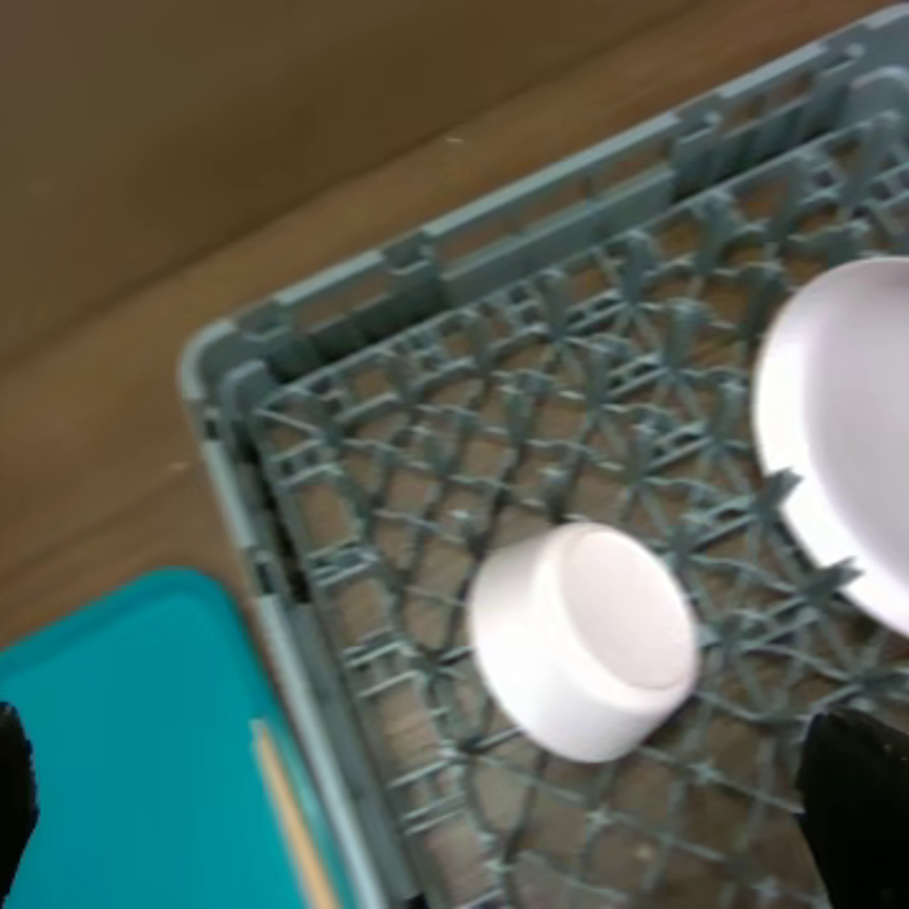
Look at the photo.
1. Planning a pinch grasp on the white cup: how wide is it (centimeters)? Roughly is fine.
11 centimetres
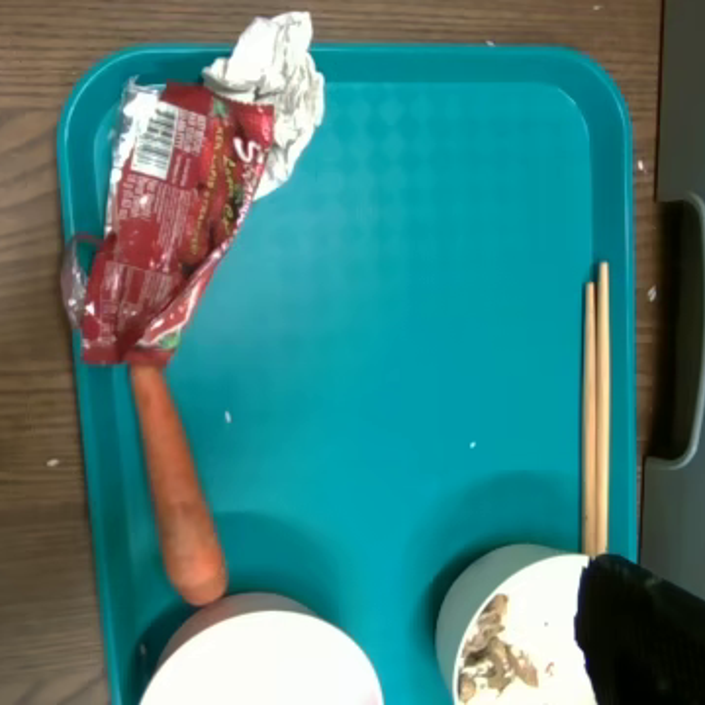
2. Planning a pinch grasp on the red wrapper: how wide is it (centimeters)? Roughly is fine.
6 centimetres
